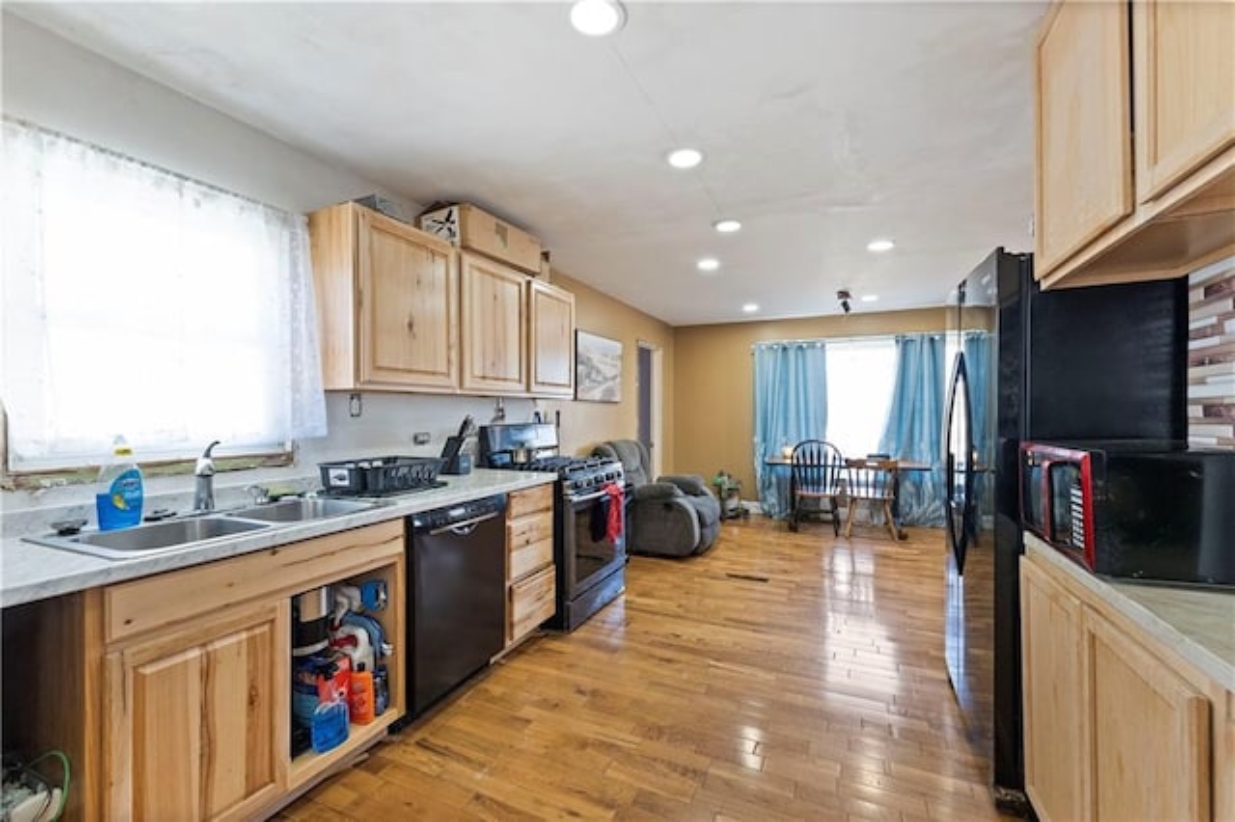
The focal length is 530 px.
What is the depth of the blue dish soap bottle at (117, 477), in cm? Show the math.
Endpoints: (119, 434), (119, 529)
Physical span ≈ 28.0 cm
Span in the image = 529 − 434 = 95 px
Distance = focal length × physical span ÷ span in the image = 530 × 28.0 ÷ 95 = 156.2 cm
